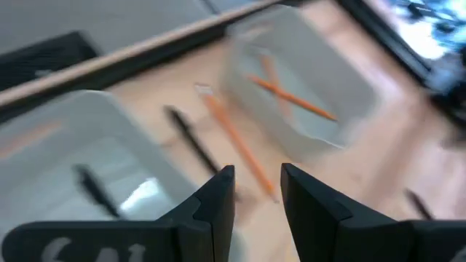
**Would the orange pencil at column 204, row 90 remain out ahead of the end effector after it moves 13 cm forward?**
Yes.

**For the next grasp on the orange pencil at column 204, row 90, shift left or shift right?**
Left.

